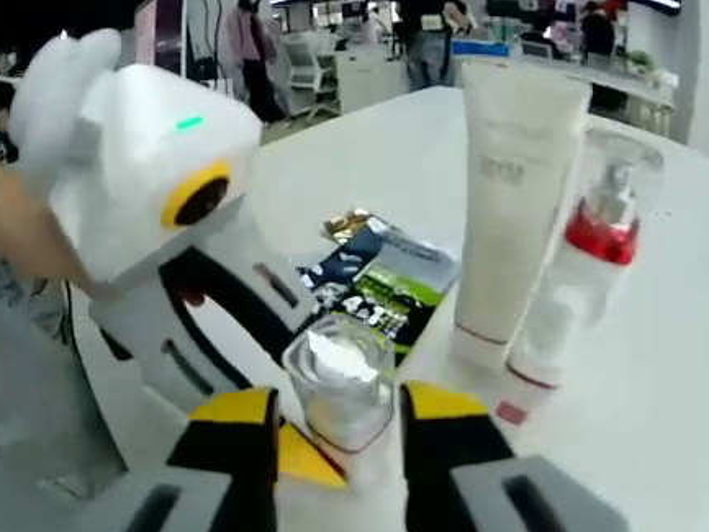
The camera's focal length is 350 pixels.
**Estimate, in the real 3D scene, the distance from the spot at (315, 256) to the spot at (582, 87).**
around 27.7cm

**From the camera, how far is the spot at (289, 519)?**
around 15.0cm

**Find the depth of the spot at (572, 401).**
around 18.6cm

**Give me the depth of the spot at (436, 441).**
around 7.9cm

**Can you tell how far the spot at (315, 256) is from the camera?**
around 33.9cm

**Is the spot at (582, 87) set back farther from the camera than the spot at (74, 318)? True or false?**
false

